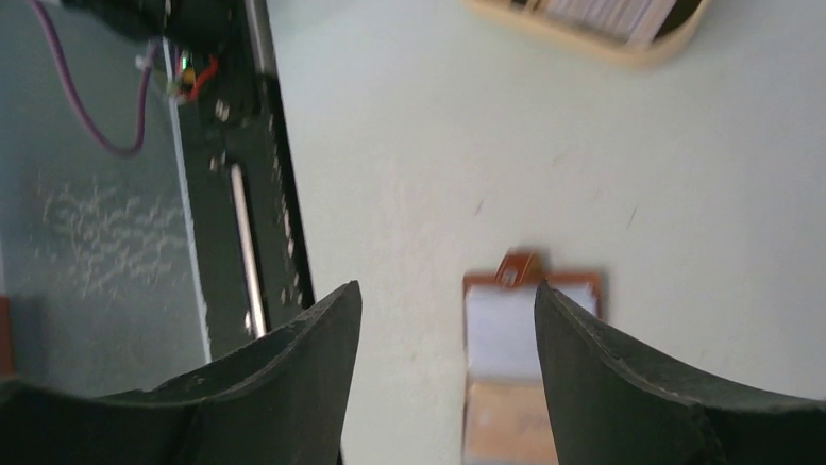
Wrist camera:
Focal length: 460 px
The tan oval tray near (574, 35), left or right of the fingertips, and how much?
8.2 centimetres right
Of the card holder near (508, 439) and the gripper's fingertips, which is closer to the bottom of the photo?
the card holder near (508, 439)
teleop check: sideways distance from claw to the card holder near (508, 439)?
4.2 centimetres right
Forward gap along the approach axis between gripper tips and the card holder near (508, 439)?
about 1.2 centimetres
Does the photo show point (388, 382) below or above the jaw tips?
below
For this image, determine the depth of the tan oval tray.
about 29.7 centimetres
